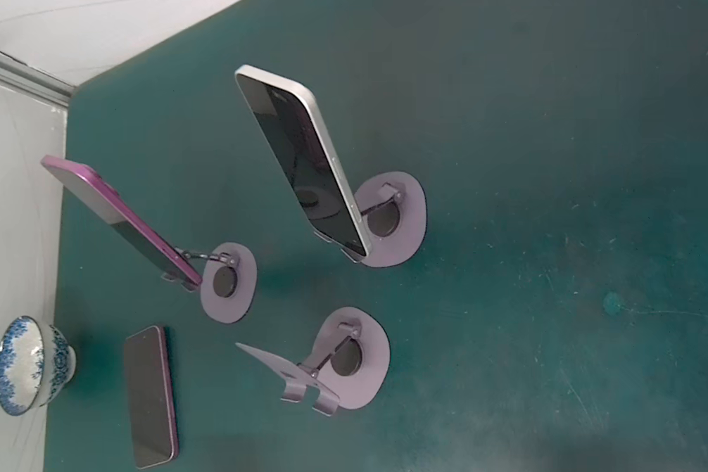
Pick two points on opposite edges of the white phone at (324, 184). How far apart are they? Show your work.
Actual span ≈ 15.0 cm
Opposite edges: (265, 71), (363, 258)
Span in the image = √((363 − 265)² + (258 − 71)²) = 211 px
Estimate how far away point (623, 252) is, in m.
0.342
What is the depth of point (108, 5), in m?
0.598
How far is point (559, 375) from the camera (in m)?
0.354
